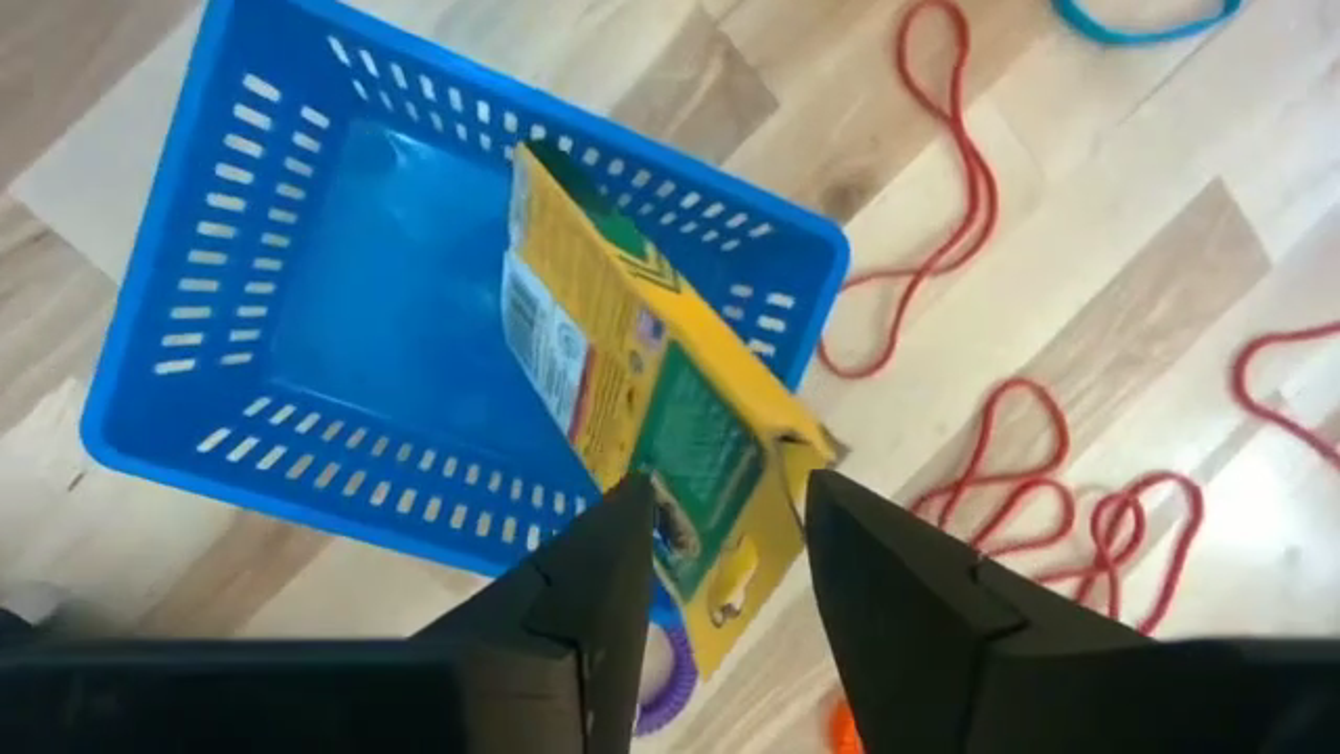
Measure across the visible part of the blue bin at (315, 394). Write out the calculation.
Actual size: about 11.2 cm
Edge pixels: (401, 549), (540, 92)
Size in pixels = sqrt((540 - 401)^2 + (549 - 92)^2) = 478 px
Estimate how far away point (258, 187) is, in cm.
17.0
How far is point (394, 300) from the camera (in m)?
0.205
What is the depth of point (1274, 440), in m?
0.287
